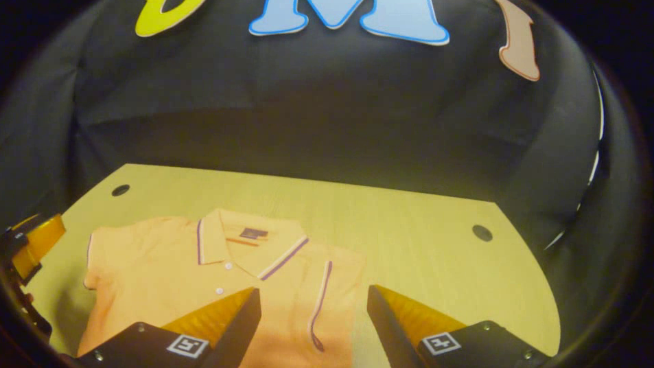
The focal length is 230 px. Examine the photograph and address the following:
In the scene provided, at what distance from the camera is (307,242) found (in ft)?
1.018

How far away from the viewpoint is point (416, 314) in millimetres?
94

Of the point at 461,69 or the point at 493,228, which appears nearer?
the point at 461,69

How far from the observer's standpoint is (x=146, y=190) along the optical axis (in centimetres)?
37.4

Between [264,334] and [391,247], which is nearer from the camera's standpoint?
[264,334]

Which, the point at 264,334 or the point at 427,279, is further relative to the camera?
the point at 427,279

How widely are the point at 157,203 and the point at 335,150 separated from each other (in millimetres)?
381

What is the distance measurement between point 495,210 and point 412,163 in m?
0.280

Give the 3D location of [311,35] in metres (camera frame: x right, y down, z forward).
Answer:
(-0.021, -0.291, 0.294)

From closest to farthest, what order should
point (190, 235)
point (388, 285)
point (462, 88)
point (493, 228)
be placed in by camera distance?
point (388, 285) < point (190, 235) < point (462, 88) < point (493, 228)

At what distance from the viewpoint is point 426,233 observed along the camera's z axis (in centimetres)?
35.2

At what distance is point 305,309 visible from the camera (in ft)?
0.682

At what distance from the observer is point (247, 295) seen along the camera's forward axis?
0.117 metres

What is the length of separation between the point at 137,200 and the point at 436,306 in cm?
58.4

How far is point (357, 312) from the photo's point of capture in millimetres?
218

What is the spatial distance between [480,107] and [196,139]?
23.80 inches

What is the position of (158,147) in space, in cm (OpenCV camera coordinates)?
(-42.6, -11.7, 43.6)

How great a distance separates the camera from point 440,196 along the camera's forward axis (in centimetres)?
46.9

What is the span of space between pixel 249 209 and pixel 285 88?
10.01 inches

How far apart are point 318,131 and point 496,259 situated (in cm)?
43.8

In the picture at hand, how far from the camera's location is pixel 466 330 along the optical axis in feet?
0.199

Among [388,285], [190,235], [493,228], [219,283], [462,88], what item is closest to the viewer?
[219,283]

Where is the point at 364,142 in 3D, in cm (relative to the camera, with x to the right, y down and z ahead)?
(7.1, -9.1, 41.1)
